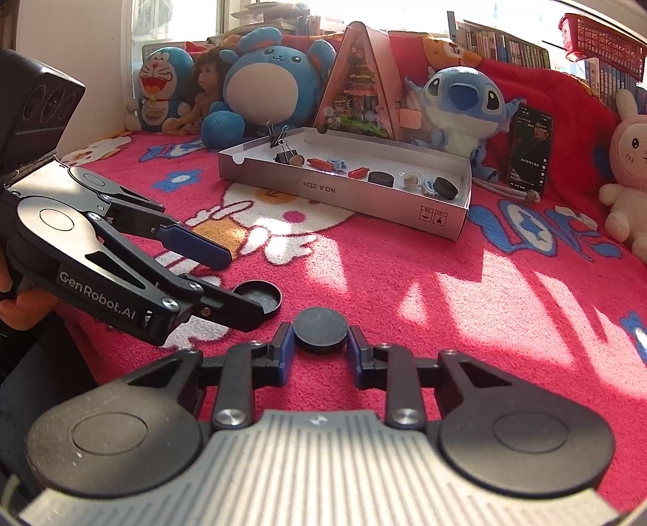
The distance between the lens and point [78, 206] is 11.8 centimeters.
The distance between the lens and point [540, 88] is 38.1 centimeters.
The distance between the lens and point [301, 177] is 31.6 centimeters.
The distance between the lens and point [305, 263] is 23.6 centimeters.
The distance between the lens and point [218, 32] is 80.0 centimeters.
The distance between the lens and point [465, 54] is 43.4 centimeters.
